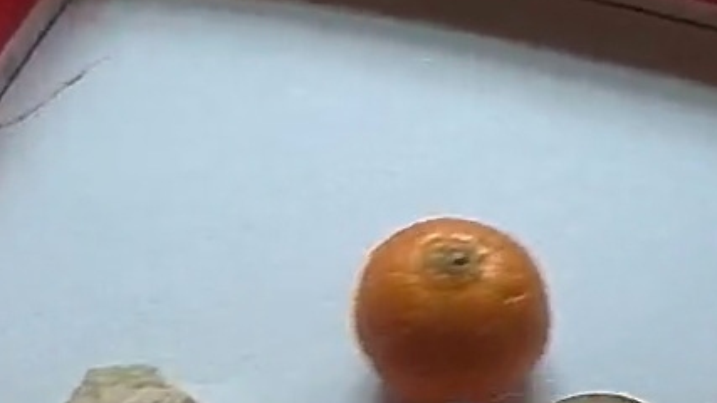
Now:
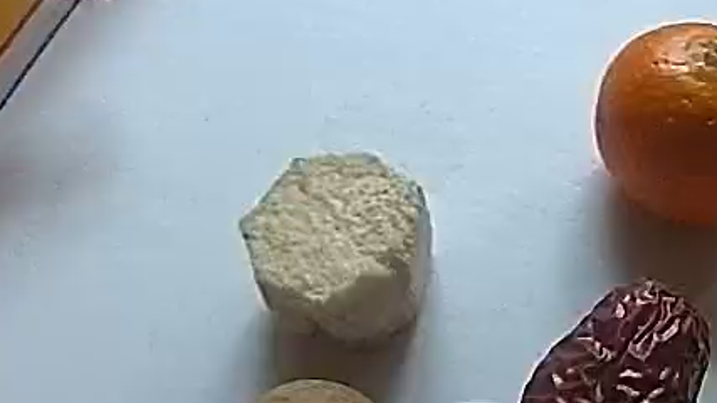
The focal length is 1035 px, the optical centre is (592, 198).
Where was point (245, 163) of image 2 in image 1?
[64, 363]
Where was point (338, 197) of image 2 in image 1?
out of view
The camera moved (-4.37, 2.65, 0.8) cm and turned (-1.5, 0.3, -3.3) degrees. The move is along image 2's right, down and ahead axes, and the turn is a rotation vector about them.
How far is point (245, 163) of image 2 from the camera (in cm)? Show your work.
In image 1: (64, 363)
Lens distortion: too large to triangulate
Depth by eye ≈ 17.4 cm
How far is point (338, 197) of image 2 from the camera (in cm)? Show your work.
In image 1: out of view, so can't triangulate
Depth by eye ≈ 15.0 cm
